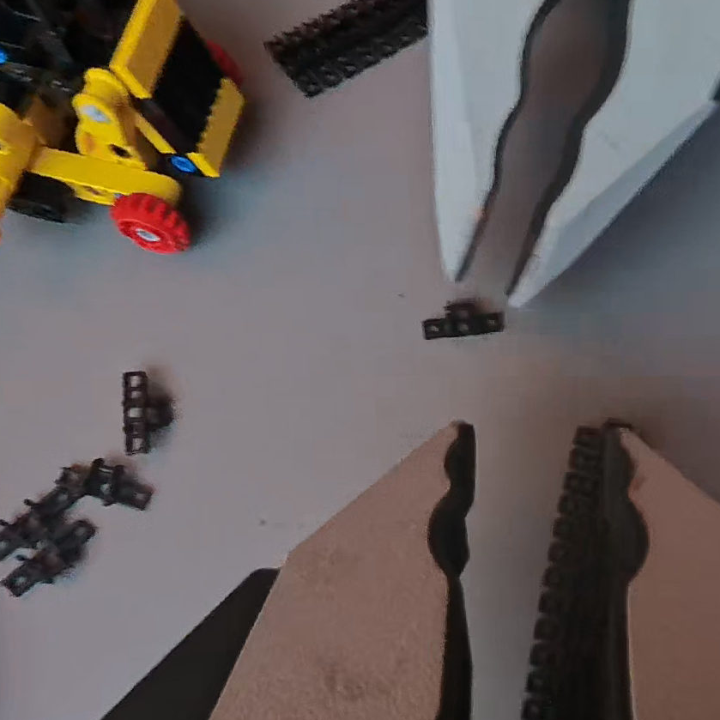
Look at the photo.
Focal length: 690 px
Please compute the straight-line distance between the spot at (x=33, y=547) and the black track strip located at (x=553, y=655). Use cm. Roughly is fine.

roughly 12 cm

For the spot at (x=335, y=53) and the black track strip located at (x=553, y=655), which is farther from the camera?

the spot at (x=335, y=53)

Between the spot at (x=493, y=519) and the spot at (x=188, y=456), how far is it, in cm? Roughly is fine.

roughly 8 cm

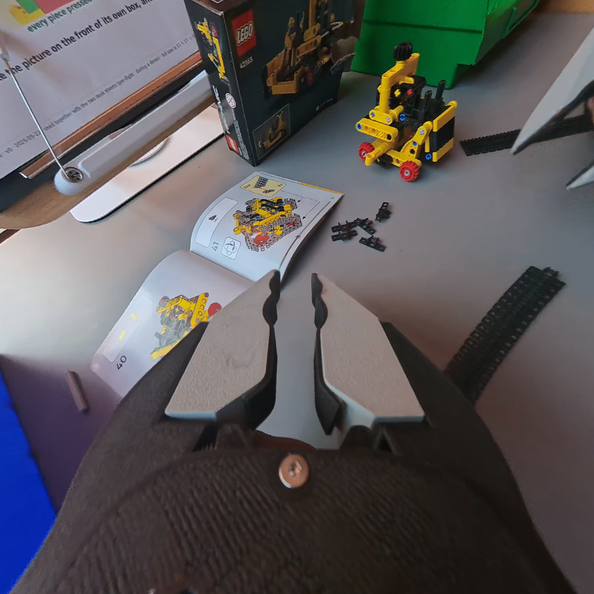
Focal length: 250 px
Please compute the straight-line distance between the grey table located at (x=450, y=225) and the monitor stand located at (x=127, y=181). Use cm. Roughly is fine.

roughly 35 cm

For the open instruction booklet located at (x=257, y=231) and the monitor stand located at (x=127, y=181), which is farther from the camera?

the monitor stand

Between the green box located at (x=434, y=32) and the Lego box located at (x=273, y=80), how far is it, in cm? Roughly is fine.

roughly 18 cm

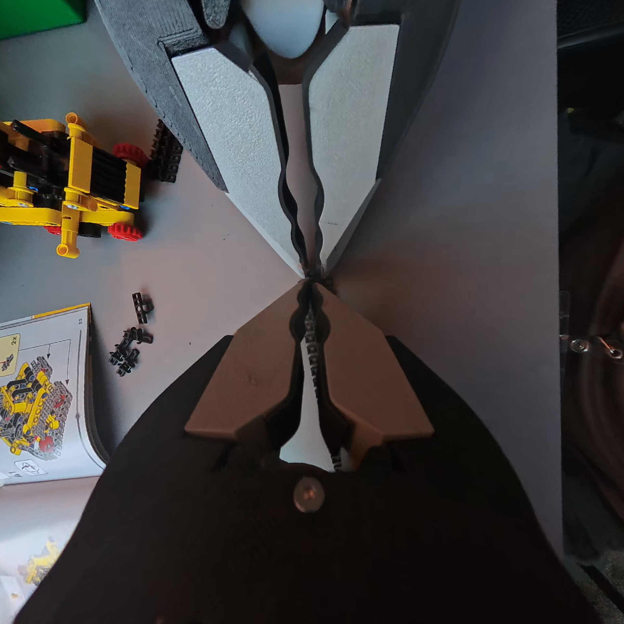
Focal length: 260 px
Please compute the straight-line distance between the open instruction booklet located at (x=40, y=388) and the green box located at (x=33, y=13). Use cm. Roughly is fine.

roughly 25 cm

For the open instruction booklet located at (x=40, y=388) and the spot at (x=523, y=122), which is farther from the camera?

the open instruction booklet located at (x=40, y=388)

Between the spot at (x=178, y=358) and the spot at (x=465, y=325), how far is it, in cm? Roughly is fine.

roughly 18 cm

